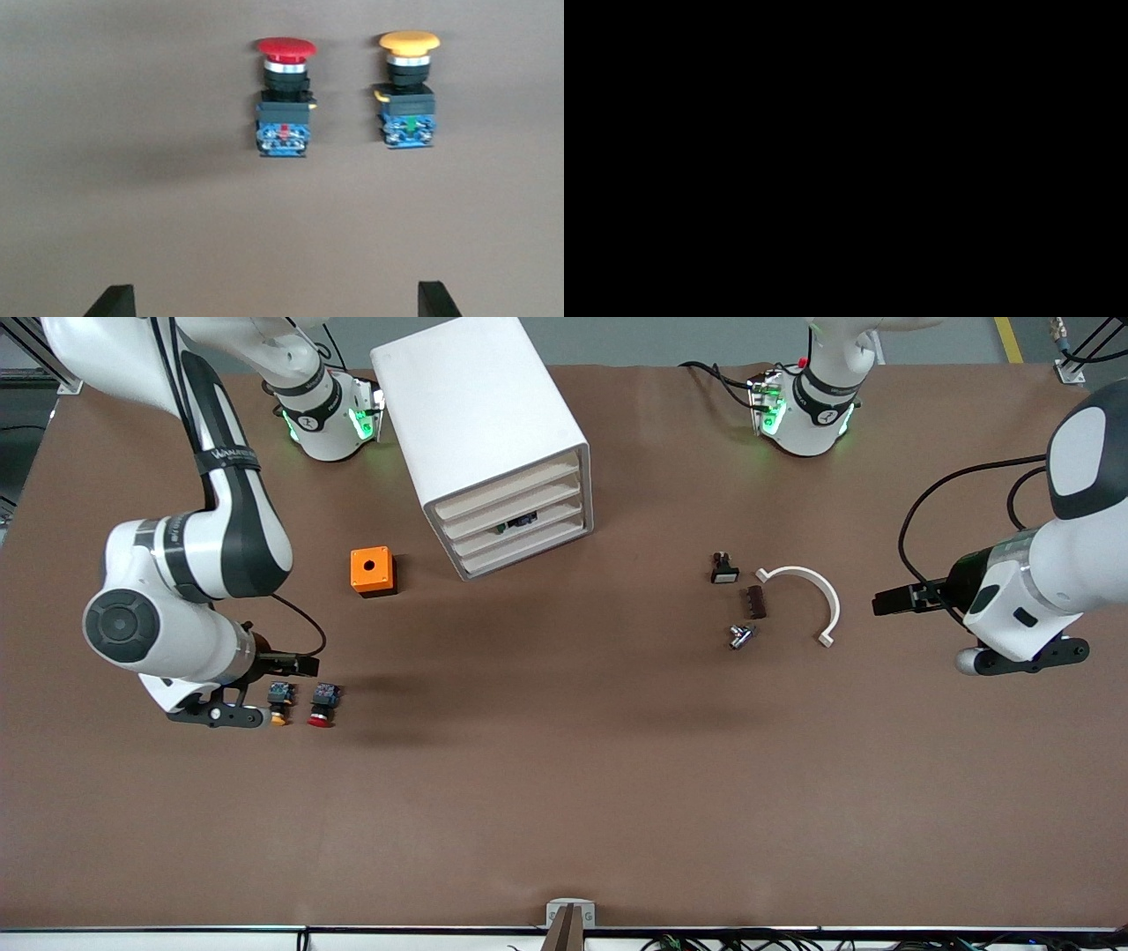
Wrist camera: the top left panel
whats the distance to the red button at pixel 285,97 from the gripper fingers approx. 6.9 in
